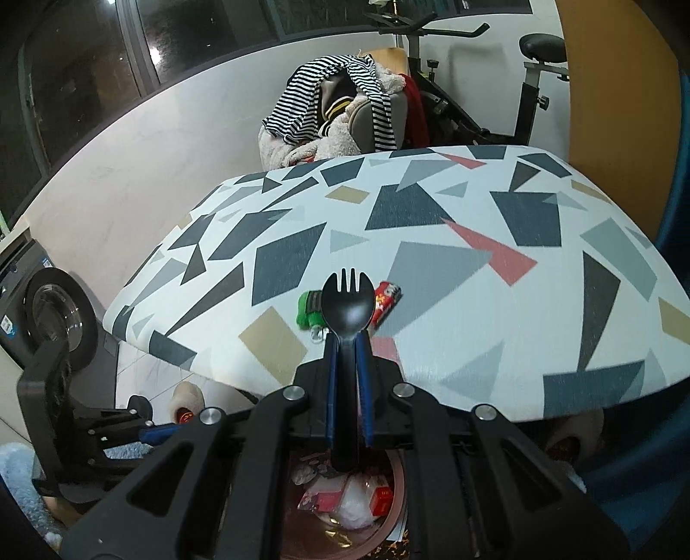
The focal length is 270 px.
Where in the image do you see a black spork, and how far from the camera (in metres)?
[347, 302], 0.143 metres

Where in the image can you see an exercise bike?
(531,78)

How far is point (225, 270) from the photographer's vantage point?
36.7 cm

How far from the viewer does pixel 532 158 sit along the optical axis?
1.365 feet

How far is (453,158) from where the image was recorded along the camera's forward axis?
0.475 metres

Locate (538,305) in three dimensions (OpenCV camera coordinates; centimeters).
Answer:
(17.3, 2.7, 19.1)

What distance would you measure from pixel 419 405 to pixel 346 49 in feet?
5.234

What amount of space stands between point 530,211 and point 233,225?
0.509m

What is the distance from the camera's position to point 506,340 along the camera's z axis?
180 millimetres

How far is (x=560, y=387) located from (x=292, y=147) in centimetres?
107.2

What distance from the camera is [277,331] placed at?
0.831 feet

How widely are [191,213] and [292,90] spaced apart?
0.655 m

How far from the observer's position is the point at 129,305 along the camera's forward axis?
1.256 ft

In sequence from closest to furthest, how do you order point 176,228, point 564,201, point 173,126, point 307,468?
1. point 564,201
2. point 307,468
3. point 176,228
4. point 173,126

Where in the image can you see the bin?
(399, 496)

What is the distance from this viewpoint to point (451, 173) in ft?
1.378

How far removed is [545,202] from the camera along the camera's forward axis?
29.5 centimetres

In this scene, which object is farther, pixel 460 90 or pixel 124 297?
pixel 460 90

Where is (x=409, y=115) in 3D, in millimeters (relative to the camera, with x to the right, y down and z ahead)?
(243, -604, 848)

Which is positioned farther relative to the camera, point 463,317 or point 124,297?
point 124,297
